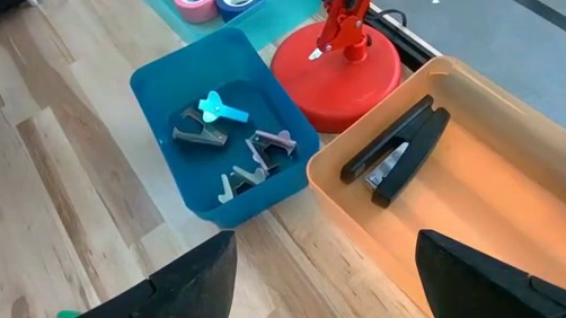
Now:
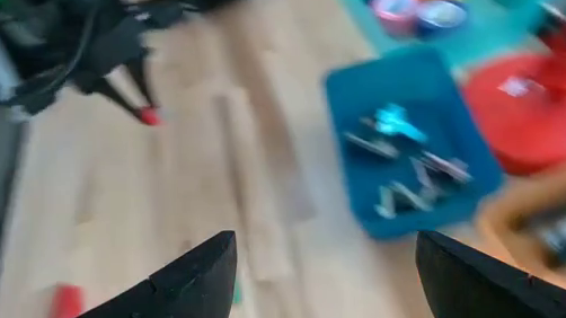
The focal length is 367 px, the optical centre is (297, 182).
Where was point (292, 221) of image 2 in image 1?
[138, 236]
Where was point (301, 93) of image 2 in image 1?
[117, 100]
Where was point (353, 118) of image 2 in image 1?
[177, 115]
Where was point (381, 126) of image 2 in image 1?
[208, 116]
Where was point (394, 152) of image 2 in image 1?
[223, 138]
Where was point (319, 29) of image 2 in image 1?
[123, 29]
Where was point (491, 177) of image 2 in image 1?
[311, 139]
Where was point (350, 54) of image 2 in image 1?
[161, 50]
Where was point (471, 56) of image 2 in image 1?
[276, 32]
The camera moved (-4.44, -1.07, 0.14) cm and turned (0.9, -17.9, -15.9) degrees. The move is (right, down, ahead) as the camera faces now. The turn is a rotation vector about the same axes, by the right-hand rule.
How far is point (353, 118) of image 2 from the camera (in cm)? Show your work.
Match in image 1: (177, 115)
Lens distortion: small
With the camera's turn undone = (177, 115) rotated by (-0.9, 17.9, 15.9) degrees = (315, 110)
Disparity in x = 315 - 353 = -38 px
Pixels from centre = 315 - 297 = 18 px
Depth = (focal length * move right - pixels from centre * move ahead) / disparity = (367 * (-4.44) - 18 * 0.14) / (-38) = (-1629.48 - 2.52) / (-38) = -1632 / (-38) = 42.9 cm
